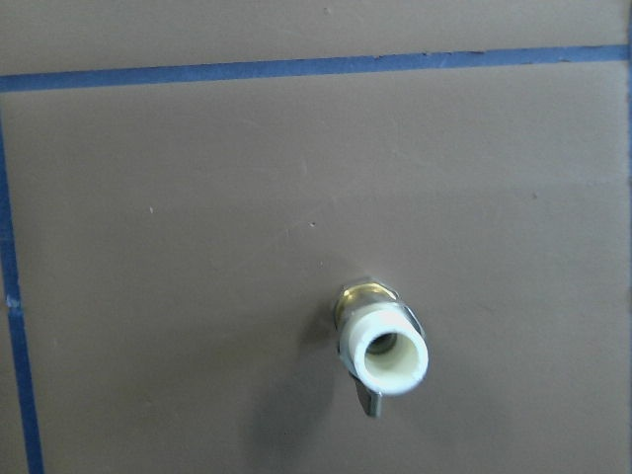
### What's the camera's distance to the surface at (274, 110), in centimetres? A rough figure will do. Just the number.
28

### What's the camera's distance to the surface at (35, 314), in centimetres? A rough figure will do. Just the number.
29

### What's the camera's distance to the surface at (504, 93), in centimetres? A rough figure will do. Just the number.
29

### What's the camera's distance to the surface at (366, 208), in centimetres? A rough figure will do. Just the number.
29

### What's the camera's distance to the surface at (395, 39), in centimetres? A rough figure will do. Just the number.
28

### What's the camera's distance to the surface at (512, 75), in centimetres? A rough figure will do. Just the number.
29

